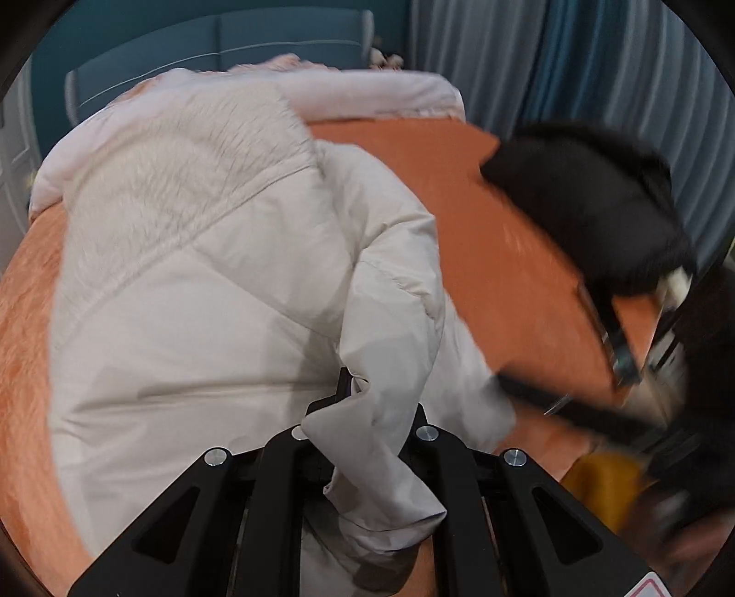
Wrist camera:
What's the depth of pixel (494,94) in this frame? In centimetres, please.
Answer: approximately 110.9 centimeters
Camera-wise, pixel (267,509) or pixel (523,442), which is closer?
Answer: pixel (267,509)
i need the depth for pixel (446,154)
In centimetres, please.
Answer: approximately 61.2 centimeters
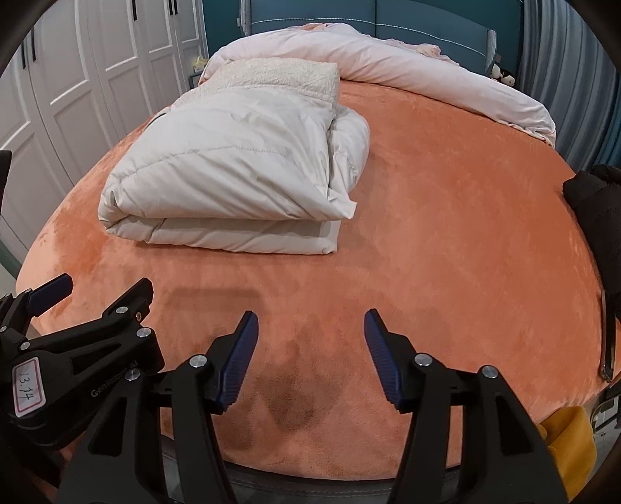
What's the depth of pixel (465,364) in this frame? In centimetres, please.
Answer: approximately 15.7 centimeters
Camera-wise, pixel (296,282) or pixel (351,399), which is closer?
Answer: pixel (351,399)
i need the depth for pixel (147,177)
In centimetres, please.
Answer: approximately 15.6 centimeters
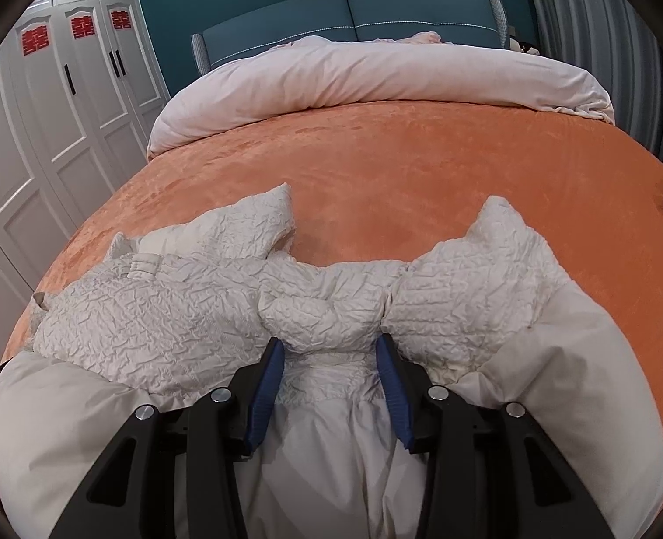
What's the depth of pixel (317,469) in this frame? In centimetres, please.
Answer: approximately 7.7 centimeters
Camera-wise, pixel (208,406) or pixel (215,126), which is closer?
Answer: pixel (208,406)
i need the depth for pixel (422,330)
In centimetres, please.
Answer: approximately 10.7 centimeters
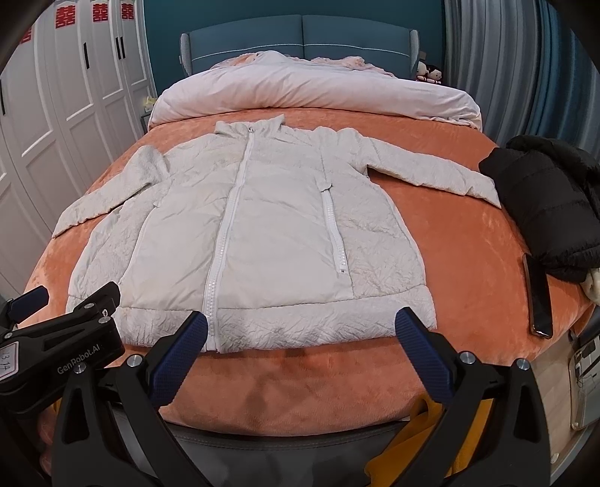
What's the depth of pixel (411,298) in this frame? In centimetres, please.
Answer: approximately 23.0 centimeters
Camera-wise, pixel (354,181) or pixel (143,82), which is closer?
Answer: pixel (354,181)
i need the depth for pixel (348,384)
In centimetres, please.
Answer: approximately 20.1 centimeters
